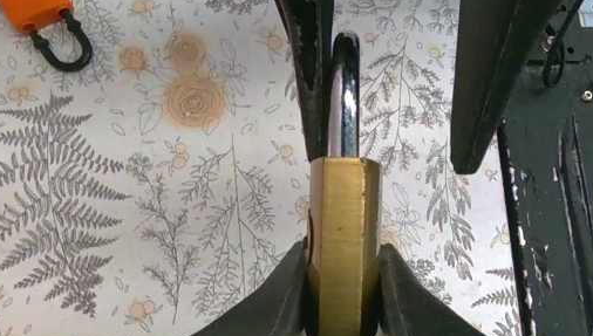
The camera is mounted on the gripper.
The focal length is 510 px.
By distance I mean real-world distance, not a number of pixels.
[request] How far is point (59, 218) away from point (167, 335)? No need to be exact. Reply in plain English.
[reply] distance from point (59, 218) to point (167, 335) is roughly 11 cm
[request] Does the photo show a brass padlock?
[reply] Yes
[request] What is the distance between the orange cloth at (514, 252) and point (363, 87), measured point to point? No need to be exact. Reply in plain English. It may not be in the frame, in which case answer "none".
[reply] none
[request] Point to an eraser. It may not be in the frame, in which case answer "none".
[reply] none
